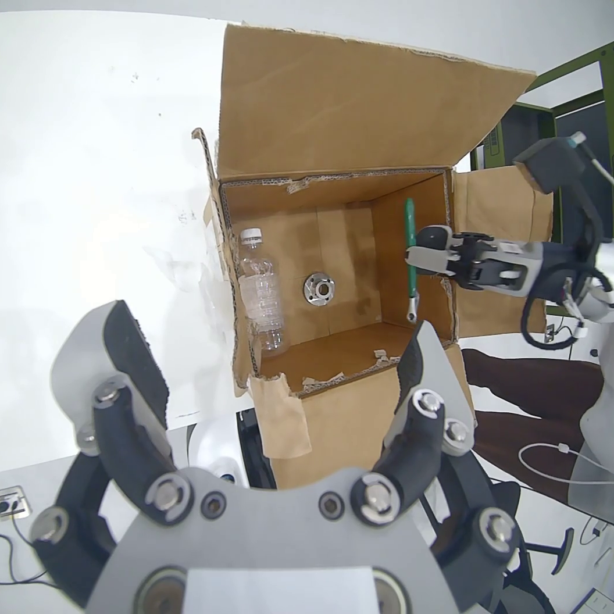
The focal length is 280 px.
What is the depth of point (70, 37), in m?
0.32
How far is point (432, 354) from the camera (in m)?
0.10
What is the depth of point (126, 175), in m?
0.37
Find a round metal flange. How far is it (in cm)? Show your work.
Location: (318, 286)
Endpoints: (319, 272), (319, 305)
Span in the image = 305 - 272 = 33 px
Actual span: about 5.6 cm
Distance = focal length * actual span / span in the image = 280 * 5.6 / 33 = 47.5 cm
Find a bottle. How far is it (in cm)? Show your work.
Location: (259, 280)
Endpoints: (249, 228), (271, 355)
Span in the image = sqrt((271 - 249)^2 + (355 - 228)^2) = 129 px
Actual span: about 18.5 cm
Distance = focal length * actual span / span in the image = 280 * 18.5 / 129 = 40.2 cm
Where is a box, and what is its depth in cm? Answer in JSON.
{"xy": [334, 131], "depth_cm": 23.5}
